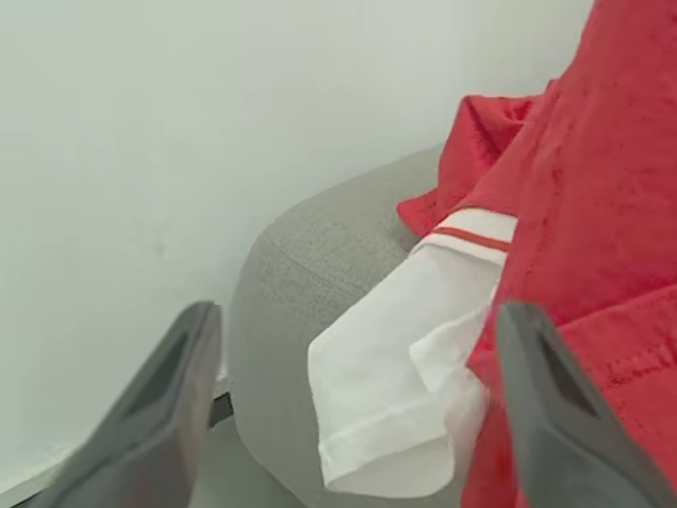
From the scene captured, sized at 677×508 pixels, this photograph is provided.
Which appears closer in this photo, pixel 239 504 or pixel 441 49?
pixel 239 504

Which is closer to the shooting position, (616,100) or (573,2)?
(616,100)

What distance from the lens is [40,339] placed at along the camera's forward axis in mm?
640

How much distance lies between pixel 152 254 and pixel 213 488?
265 millimetres

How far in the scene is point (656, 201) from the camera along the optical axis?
6.50 inches

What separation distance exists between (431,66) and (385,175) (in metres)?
0.285

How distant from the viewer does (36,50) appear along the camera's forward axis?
554 millimetres

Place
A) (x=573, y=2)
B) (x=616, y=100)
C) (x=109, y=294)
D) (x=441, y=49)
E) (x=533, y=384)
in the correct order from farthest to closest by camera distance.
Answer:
(x=573, y=2) > (x=441, y=49) > (x=109, y=294) > (x=616, y=100) > (x=533, y=384)

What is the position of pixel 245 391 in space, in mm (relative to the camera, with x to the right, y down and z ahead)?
(-78, 118, 592)

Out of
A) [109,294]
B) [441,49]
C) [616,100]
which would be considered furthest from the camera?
[441,49]

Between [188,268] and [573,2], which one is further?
[573,2]

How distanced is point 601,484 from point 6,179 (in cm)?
58.4

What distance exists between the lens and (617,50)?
16.9 cm

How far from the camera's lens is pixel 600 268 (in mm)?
173

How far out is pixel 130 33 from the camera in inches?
23.73

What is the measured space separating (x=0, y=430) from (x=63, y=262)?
171mm

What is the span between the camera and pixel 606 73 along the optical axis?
0.563ft

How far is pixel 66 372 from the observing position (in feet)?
2.197

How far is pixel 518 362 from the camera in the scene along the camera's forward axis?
10.1cm

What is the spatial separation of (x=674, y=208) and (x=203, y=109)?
57.0 cm

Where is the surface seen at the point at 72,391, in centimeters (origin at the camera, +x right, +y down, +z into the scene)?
(-26.1, 13.5, 67.9)

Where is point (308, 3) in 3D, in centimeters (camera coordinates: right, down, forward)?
(-2.8, -25.5, 71.8)

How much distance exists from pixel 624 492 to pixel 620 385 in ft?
0.292
